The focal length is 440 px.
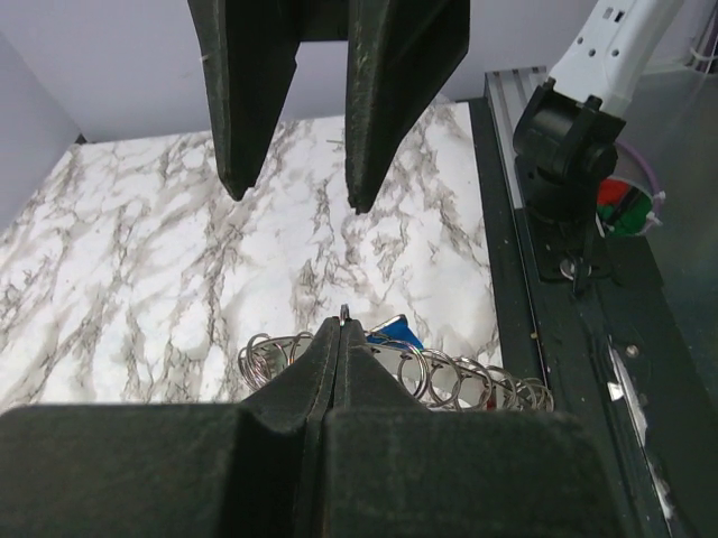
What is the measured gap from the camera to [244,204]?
610 mm

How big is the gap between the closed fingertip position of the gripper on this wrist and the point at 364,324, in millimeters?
313

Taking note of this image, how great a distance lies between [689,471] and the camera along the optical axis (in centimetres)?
33.1

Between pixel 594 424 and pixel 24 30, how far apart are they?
0.934 metres

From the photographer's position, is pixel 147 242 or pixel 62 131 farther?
pixel 62 131

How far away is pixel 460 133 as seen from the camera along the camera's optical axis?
626 mm

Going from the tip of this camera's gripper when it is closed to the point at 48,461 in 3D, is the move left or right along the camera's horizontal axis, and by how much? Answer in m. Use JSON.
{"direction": "left", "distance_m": 0.016}

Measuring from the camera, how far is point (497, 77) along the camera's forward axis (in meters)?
0.690

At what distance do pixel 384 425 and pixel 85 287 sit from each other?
0.638 meters

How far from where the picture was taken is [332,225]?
21.90 inches

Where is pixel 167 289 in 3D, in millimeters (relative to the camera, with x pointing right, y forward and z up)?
(-238, 536, -19)

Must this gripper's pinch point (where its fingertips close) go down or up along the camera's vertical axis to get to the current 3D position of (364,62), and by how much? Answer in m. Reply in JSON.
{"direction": "up", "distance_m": 0.072}

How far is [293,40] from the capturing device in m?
0.158

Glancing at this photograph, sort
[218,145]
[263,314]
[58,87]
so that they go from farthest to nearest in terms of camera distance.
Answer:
[58,87], [263,314], [218,145]

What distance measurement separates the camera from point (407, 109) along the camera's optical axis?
0.458 ft

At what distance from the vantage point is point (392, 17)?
109 mm

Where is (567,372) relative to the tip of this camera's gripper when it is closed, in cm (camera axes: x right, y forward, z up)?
(19.2, 24.6, -7.0)

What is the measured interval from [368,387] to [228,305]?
446 mm

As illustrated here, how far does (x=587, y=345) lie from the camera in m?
0.406

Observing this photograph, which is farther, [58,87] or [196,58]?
[58,87]

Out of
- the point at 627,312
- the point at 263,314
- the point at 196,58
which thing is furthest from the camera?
the point at 196,58

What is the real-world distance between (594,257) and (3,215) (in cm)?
82.8

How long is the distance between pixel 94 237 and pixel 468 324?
1.738ft

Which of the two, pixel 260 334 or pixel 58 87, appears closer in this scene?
pixel 260 334

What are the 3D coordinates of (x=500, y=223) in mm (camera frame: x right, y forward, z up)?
(164, 518, 60)

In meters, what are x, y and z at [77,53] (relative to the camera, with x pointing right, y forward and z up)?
(-0.459, 0.702, 0.358)

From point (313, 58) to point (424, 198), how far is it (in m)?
0.311
